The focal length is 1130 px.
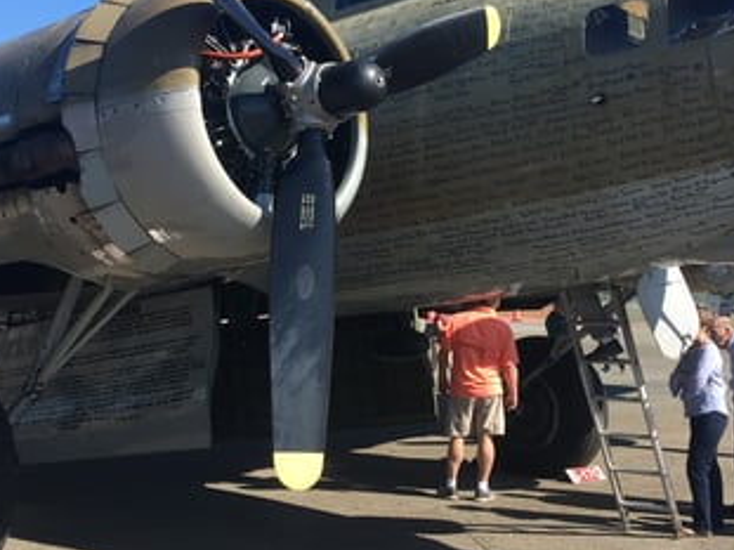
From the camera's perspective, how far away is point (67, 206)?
6.21 metres

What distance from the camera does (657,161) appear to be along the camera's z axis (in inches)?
248

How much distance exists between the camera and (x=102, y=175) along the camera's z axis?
6066 mm

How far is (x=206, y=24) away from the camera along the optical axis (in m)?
6.08

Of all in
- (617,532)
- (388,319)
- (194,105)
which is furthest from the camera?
(388,319)

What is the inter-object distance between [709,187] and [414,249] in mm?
1949

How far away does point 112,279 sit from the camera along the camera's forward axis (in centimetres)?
656

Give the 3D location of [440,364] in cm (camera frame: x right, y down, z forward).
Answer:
(65, 78, 1003)

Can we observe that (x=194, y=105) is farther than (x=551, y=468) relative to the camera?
No

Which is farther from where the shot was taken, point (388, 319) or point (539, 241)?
point (388, 319)

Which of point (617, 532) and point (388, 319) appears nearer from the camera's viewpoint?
point (617, 532)

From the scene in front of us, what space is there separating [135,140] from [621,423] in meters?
11.4

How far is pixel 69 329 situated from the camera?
741 centimetres

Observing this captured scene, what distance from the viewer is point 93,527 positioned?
8.41 meters

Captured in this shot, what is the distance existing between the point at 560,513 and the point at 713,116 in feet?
12.2

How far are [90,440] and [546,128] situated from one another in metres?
3.70

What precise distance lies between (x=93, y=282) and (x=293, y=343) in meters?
1.36

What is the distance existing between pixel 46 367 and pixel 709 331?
4666 mm

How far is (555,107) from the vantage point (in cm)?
650

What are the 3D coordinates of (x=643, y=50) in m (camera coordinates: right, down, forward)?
(1.56, -1.26, 6.24)

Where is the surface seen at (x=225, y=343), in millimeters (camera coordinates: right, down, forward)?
(-1074, 512, 8746)

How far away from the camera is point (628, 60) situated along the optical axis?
629 centimetres

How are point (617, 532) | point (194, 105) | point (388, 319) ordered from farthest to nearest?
point (388, 319)
point (617, 532)
point (194, 105)
